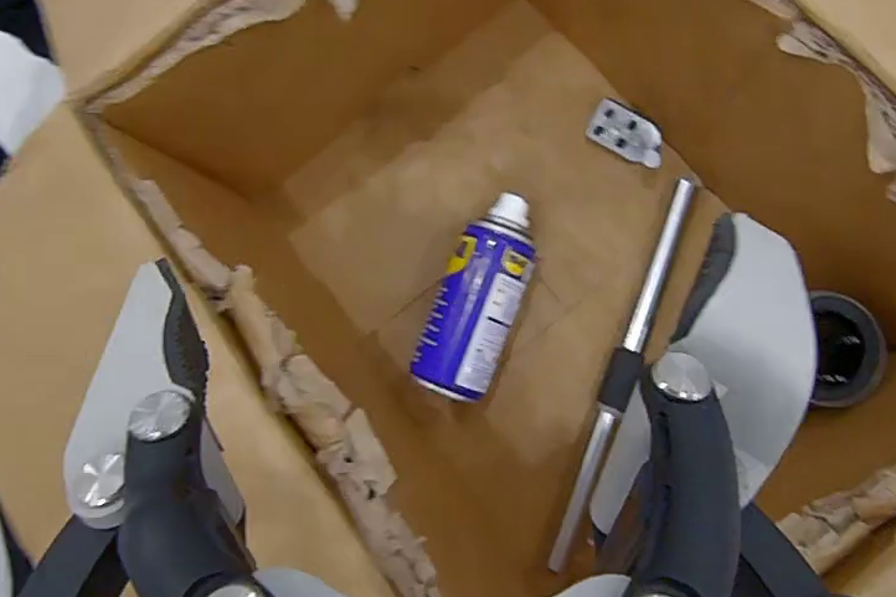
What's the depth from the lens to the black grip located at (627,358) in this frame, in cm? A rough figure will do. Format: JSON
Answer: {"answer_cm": 33}
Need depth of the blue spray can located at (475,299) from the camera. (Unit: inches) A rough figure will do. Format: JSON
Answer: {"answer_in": 12}
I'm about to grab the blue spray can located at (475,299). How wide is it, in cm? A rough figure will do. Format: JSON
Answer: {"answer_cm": 4}
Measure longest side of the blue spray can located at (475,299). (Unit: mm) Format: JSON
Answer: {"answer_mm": 115}
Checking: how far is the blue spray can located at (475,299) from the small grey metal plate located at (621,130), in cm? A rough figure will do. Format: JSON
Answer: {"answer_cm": 13}
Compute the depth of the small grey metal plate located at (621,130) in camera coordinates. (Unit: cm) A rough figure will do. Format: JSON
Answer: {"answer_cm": 35}
